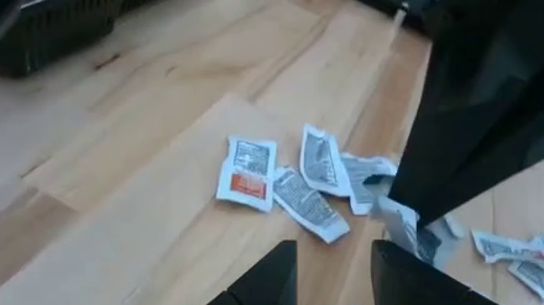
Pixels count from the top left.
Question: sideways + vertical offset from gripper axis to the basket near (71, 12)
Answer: left by 151 millimetres and up by 75 millimetres

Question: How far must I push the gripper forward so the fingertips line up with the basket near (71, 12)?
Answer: 167 millimetres

